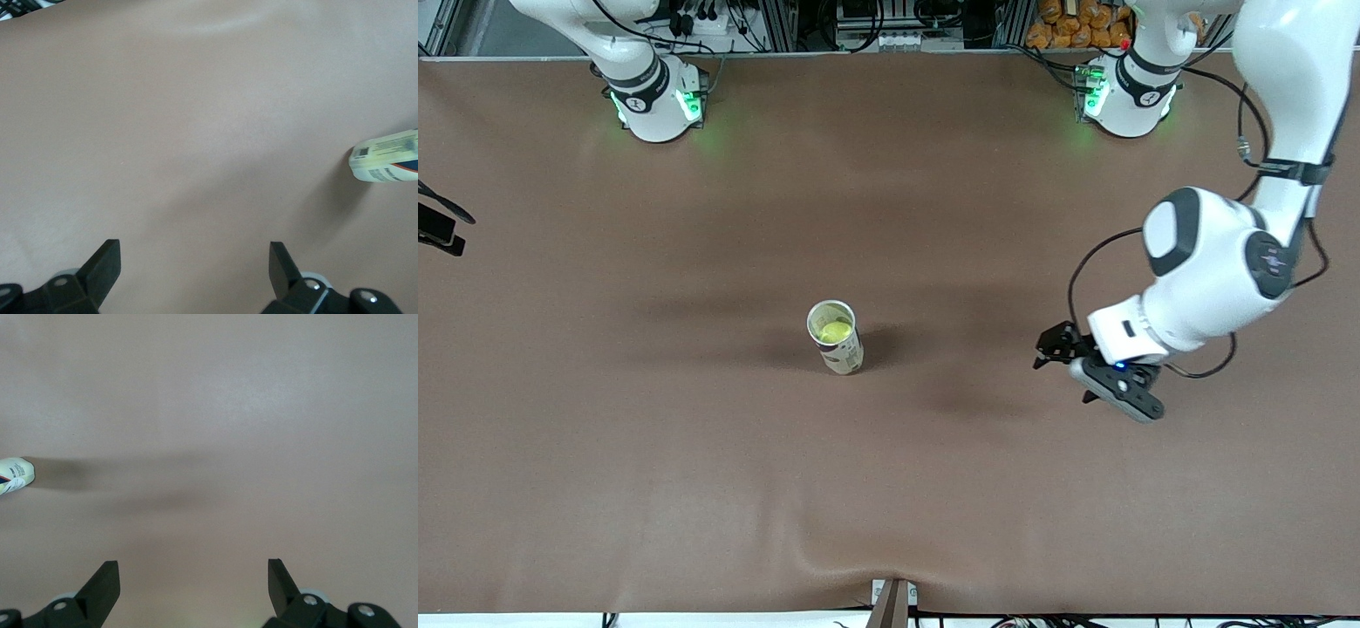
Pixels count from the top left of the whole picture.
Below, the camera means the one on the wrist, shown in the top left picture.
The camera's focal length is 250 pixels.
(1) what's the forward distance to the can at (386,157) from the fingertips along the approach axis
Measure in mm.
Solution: 223 mm.
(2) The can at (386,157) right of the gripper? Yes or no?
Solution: Yes.
